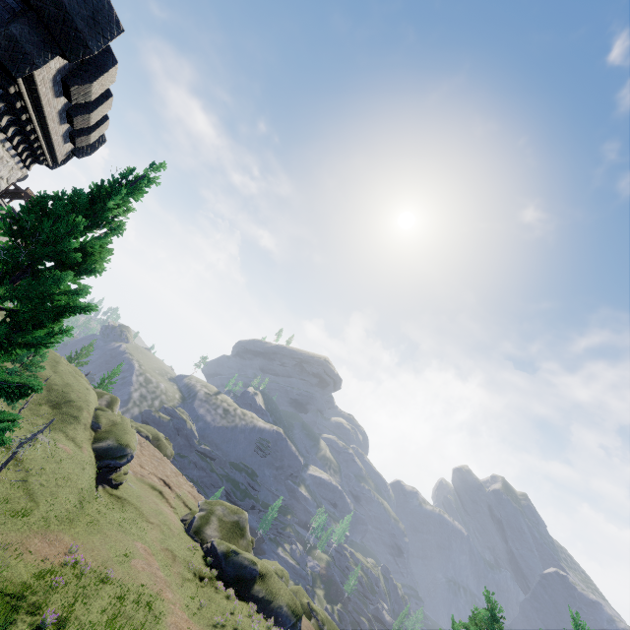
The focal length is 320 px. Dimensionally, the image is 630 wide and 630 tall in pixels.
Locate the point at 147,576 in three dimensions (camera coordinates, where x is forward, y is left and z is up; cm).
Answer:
(2352, 1253, -1951)

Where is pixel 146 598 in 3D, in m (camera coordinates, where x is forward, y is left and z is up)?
(20.97, 11.24, -18.90)

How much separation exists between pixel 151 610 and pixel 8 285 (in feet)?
76.1

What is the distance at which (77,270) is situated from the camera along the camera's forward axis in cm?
725

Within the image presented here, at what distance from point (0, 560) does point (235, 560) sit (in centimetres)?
2090

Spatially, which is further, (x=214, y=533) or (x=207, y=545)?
(x=214, y=533)

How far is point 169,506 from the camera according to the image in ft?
141

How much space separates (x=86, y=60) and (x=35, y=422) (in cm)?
3578

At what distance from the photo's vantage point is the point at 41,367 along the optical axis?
23.9 meters

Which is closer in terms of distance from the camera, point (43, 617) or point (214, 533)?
point (43, 617)

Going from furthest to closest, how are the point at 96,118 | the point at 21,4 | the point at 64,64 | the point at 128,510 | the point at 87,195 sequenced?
the point at 128,510
the point at 96,118
the point at 64,64
the point at 21,4
the point at 87,195

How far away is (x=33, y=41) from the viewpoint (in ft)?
25.6

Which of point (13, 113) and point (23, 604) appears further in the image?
point (23, 604)

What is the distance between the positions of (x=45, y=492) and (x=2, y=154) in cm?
2269

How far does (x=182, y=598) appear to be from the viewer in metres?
24.1

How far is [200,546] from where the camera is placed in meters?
35.1

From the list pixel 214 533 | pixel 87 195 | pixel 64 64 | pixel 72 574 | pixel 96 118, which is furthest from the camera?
pixel 214 533

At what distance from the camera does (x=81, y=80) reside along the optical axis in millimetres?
9969

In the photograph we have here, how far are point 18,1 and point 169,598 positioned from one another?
3248cm

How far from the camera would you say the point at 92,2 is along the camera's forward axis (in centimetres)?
806

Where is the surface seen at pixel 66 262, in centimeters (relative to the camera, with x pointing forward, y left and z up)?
(694, 547, 116)

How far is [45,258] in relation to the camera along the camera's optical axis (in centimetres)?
666

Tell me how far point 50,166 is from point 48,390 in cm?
3387
